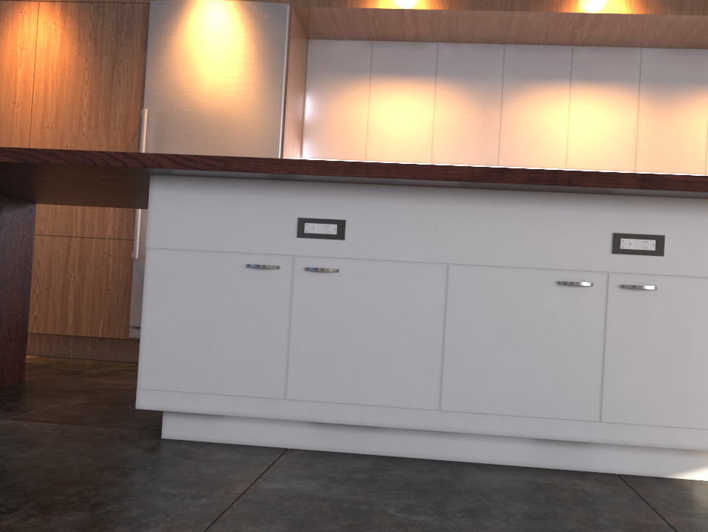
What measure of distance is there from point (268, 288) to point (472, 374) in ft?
2.42

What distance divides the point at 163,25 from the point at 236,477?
3.58 meters

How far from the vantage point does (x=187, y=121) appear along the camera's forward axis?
4.47 meters

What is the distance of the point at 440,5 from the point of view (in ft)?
14.3

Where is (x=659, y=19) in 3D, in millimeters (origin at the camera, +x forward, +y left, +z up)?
(4252, -1976, 1595)

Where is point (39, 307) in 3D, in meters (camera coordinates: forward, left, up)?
(4.60, 2.13, -0.29)

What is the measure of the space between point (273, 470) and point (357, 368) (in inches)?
16.9

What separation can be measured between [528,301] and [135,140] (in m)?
3.33

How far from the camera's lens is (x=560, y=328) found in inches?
83.4

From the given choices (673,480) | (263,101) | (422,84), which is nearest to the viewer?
(673,480)

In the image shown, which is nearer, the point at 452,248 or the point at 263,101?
the point at 452,248

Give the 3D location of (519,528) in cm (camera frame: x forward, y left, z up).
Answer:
(155, -40, -63)

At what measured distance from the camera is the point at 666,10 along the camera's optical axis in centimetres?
418

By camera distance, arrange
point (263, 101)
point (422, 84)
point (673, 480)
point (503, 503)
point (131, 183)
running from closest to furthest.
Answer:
point (503, 503)
point (673, 480)
point (131, 183)
point (263, 101)
point (422, 84)

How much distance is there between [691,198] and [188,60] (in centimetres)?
344

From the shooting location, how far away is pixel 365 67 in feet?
16.3

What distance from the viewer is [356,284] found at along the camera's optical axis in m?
2.21

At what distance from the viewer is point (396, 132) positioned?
4.91 metres

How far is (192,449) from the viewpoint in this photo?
2.19 meters

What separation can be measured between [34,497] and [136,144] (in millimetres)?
3323

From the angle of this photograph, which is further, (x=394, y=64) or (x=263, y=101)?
(x=394, y=64)

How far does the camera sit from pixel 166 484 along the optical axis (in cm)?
178

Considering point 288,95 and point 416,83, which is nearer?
point 288,95
